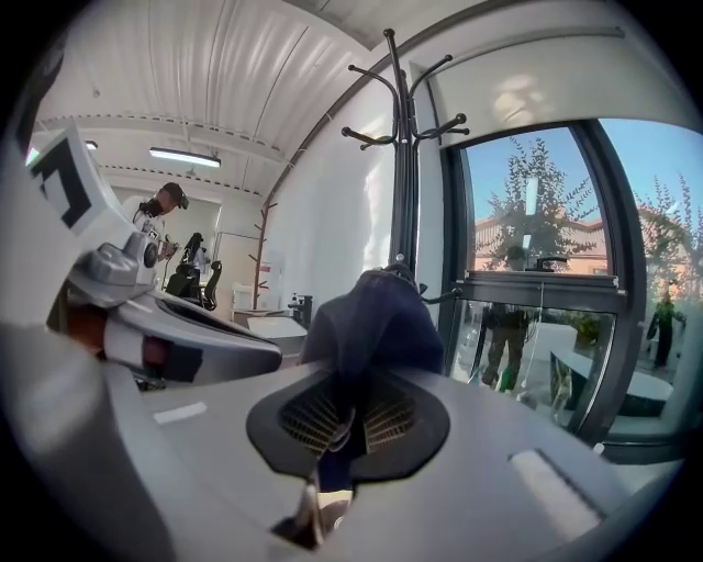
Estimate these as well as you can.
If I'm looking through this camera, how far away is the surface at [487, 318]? Close to 0.632 m.
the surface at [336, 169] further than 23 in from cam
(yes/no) Yes.
